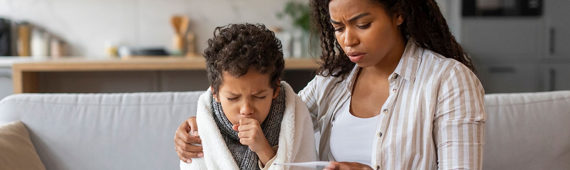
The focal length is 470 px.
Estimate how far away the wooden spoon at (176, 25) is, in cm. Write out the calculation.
Edges: (177, 15), (175, 33)
True span parallel to the image plane ≈ 15.8 cm
Span in pixels = sqrt((177 - 175)^2 + (33 - 15)^2) = 18 px
Distance = focal length * true span / span in pixels = 470 * 15.8 / 18 = 412.6 cm
